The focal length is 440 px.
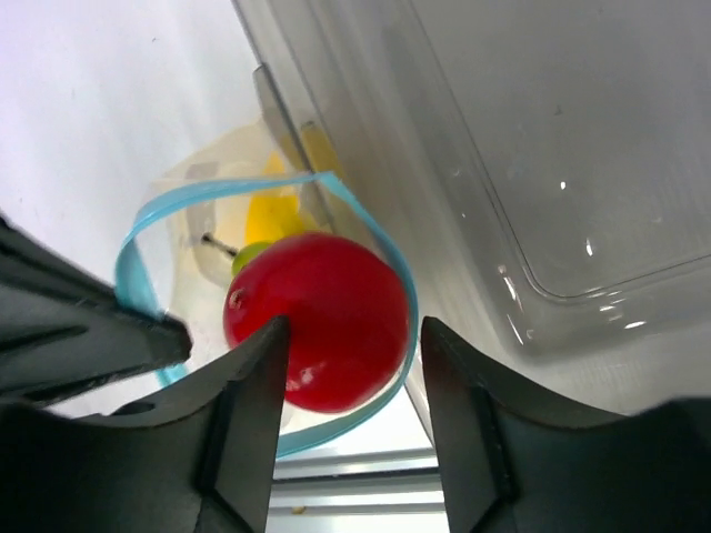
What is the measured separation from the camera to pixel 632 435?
4.0 centimetres

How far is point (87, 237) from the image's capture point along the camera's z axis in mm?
457

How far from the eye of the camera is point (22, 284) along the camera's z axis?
0.147 m

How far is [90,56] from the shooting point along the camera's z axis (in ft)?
1.325

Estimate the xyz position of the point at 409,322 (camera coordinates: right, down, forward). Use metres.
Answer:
(0.020, 0.021, 0.179)

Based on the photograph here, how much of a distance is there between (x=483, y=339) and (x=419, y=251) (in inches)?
2.91

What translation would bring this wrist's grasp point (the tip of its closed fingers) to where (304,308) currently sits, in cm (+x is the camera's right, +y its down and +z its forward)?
(-1.8, -0.6, 0.7)

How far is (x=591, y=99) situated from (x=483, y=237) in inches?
3.86

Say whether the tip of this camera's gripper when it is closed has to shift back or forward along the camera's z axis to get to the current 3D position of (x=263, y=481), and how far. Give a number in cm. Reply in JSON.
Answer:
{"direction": "back", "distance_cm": 4.2}

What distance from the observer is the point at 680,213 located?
23.4cm

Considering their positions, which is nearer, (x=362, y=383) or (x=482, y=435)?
(x=482, y=435)

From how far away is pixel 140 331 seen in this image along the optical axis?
16.5 centimetres

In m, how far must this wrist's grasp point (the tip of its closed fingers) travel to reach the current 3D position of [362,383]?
0.027

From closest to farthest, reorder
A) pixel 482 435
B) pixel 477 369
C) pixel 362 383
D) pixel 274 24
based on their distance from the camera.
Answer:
pixel 482 435, pixel 477 369, pixel 362 383, pixel 274 24

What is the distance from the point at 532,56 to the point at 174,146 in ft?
0.963

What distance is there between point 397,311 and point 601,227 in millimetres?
157

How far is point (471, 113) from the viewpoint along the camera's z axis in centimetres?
27.0

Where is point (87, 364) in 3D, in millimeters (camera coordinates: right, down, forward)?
(-103, 35, 163)

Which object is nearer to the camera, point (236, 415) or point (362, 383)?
point (236, 415)

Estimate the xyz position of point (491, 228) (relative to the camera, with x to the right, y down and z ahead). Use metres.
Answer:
(0.084, -0.028, 0.279)

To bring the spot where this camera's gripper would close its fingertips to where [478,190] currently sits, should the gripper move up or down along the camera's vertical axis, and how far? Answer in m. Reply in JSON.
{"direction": "up", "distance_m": 0.071}

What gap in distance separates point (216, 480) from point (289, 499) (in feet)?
1.246

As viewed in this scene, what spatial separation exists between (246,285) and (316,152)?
0.091 meters

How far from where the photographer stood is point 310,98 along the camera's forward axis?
314mm

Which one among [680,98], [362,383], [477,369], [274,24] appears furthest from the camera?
[274,24]

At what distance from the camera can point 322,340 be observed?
0.510ft

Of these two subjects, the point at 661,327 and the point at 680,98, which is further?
the point at 661,327
